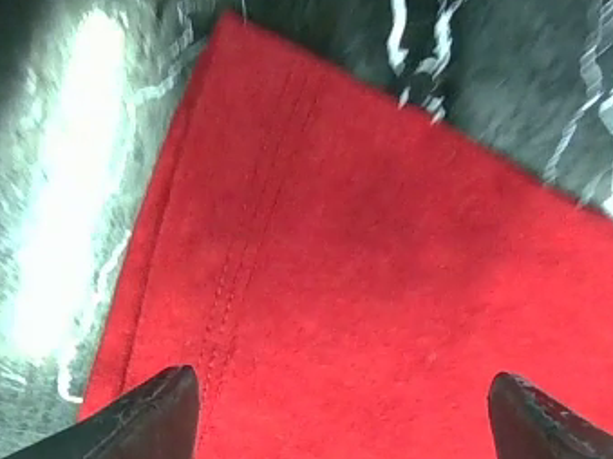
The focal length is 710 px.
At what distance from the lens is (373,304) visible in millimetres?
175

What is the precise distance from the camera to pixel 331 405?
18.5 centimetres

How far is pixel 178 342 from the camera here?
0.177 meters

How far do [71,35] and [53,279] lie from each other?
0.056 meters

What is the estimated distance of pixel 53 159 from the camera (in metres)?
0.160

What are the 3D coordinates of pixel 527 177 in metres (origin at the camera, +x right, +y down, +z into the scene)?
(0.052, -0.012, 0.165)

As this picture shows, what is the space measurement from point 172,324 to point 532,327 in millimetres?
92

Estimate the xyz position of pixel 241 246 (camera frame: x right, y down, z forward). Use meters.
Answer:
(-0.015, 0.004, 0.169)

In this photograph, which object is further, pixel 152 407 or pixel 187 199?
pixel 187 199

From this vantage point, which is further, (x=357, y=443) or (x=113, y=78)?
(x=357, y=443)

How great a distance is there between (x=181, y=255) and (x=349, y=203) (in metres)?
0.041

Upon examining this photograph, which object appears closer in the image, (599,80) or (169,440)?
(169,440)

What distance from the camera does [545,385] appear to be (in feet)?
0.608

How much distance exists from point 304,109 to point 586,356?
100mm

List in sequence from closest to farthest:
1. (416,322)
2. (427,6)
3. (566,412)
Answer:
(566,412) < (427,6) < (416,322)

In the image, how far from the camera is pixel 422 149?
0.531ft

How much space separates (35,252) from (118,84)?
0.147ft

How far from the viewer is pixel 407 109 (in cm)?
15.9

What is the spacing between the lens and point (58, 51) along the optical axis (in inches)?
6.00

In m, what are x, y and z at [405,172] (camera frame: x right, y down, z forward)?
(0.023, -0.013, 0.163)

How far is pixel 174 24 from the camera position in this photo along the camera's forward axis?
15.1cm

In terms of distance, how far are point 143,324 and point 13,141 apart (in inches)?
2.00

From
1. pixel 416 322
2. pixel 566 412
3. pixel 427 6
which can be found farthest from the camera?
pixel 416 322
